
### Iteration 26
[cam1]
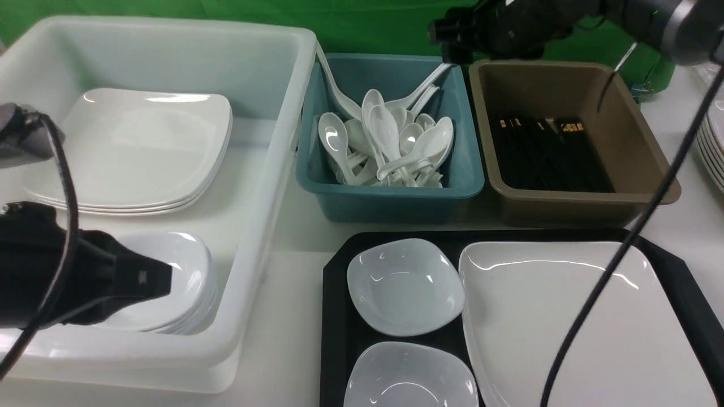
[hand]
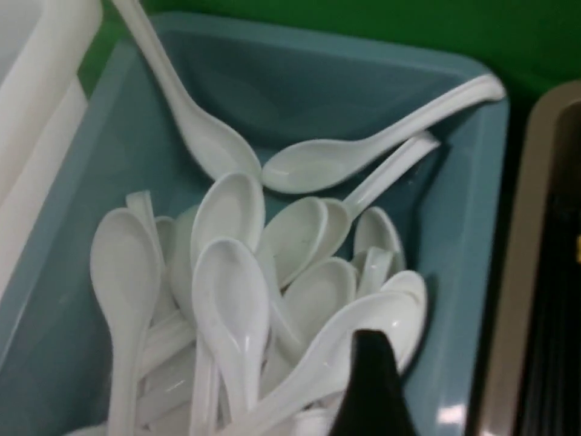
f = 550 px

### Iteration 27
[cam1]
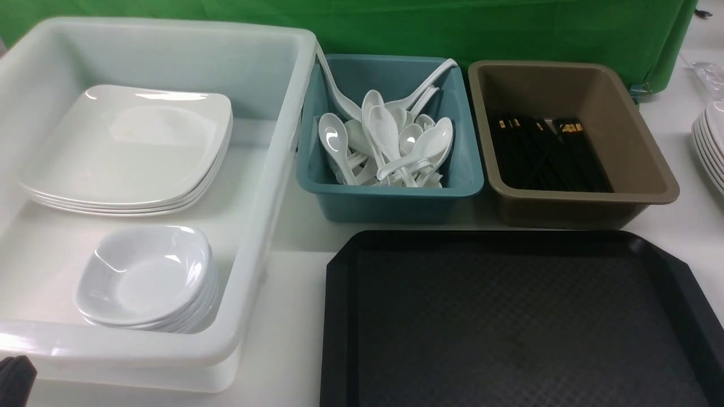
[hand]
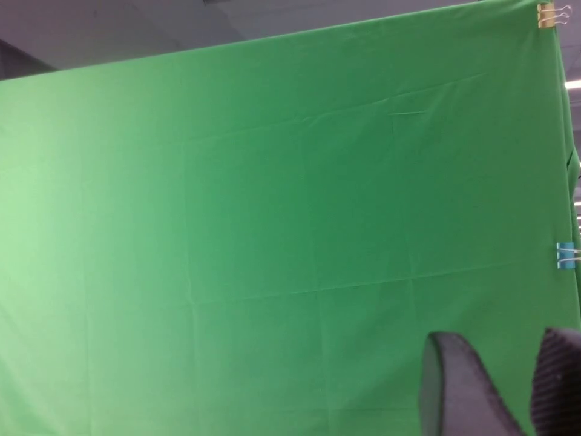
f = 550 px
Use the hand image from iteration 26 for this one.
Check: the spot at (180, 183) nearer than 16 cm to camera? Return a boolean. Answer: False
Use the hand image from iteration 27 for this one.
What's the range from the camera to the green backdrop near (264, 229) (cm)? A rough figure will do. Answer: 80 cm.
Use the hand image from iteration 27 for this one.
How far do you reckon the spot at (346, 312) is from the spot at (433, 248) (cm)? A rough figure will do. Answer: 15 cm.
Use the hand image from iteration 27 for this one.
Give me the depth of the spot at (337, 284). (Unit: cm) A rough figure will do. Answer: 75 cm.
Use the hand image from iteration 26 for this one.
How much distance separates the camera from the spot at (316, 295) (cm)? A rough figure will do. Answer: 31 cm.
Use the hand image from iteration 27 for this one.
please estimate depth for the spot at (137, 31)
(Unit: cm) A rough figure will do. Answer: 359 cm.
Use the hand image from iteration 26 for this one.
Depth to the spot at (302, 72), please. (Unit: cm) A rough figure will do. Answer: 33 cm.
